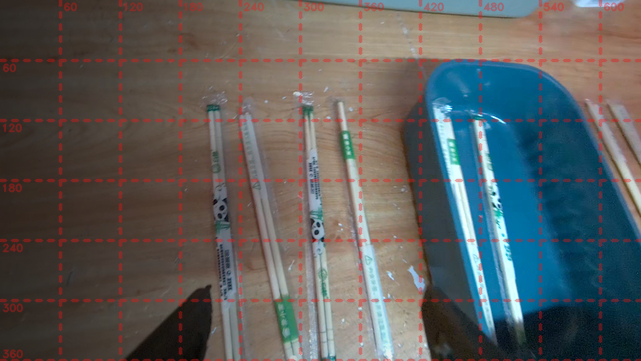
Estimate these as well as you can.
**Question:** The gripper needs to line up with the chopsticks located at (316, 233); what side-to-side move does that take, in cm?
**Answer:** right: 0.2 cm

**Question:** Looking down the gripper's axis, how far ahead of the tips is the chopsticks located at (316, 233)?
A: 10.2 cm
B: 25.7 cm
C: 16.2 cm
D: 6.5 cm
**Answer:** A: 10.2 cm

